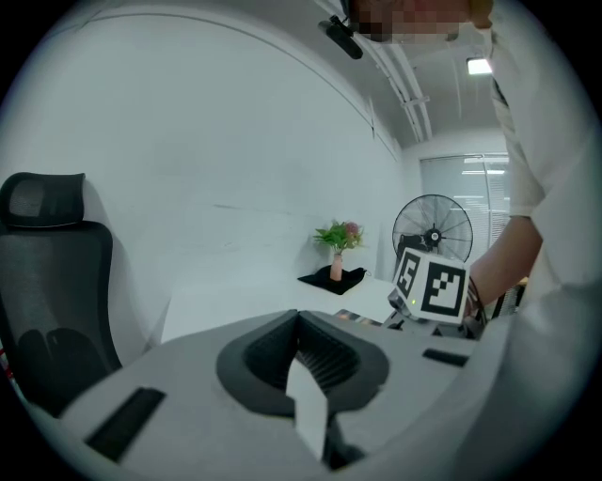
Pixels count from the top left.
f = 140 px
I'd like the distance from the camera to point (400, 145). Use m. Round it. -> 2.11 m.
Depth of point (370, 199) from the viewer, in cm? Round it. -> 118 cm.
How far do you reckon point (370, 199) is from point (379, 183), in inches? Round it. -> 13 in.
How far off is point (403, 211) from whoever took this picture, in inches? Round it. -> 49 in.
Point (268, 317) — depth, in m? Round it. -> 0.09 m.
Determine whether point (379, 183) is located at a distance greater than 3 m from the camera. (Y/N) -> N.
